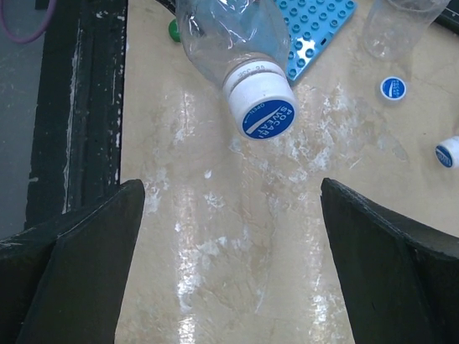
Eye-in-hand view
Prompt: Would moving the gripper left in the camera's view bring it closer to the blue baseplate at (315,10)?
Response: no

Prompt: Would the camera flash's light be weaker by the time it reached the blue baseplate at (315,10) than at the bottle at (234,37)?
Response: yes

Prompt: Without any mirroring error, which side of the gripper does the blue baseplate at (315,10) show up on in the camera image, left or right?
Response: right

